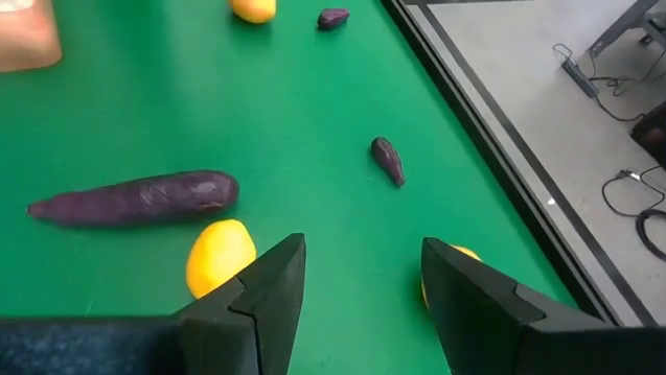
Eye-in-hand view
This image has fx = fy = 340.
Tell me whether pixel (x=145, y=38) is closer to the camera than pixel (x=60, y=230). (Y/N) N
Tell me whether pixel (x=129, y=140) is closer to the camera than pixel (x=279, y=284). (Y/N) N
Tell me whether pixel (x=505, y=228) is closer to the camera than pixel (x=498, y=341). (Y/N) N
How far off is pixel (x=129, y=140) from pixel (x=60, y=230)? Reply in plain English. That's roughly 4.0 inches.
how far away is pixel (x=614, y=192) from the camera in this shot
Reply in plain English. 65.7 inches or so.
